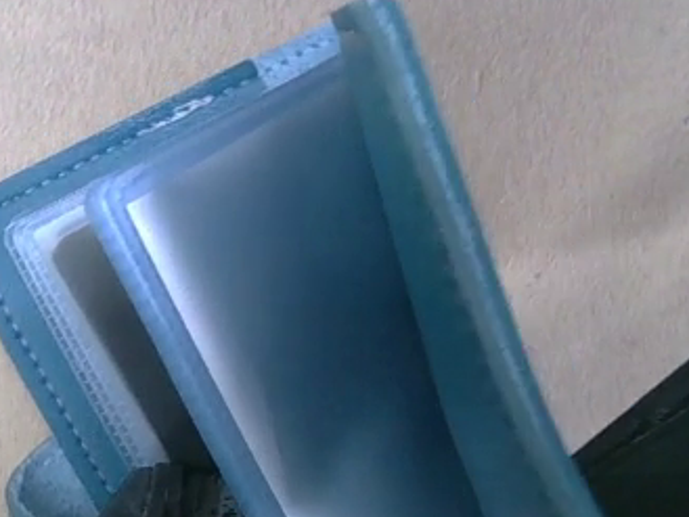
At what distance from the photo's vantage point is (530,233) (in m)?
0.176

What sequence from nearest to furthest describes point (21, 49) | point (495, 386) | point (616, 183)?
point (495, 386) → point (21, 49) → point (616, 183)

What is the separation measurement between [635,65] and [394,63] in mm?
93

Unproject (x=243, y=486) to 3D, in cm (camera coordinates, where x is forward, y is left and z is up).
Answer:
(10.4, 1.2, -2.7)

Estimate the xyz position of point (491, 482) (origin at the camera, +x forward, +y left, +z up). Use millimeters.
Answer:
(111, -18, -27)

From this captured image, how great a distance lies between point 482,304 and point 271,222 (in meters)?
0.026

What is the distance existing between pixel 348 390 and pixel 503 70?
0.081 m

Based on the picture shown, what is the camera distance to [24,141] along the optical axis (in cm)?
14.4

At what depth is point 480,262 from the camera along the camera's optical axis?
104 millimetres

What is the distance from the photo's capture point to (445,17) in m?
0.166

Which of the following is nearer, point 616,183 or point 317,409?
point 317,409

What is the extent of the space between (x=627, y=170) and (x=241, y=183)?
10.3 cm

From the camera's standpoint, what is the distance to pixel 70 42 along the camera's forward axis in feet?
0.478

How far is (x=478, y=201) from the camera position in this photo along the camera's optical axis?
0.563ft

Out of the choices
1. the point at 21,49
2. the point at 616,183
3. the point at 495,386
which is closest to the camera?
the point at 495,386

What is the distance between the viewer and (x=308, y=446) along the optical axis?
0.359 feet

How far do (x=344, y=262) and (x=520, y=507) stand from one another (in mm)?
36

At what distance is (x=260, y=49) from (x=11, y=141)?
0.045 meters

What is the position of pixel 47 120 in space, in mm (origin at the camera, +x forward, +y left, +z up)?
(145, 49, 23)

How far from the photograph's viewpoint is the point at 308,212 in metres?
0.108

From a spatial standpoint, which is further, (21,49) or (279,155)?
(21,49)

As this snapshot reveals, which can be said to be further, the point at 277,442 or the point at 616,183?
the point at 616,183

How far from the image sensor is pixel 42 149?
0.146 m
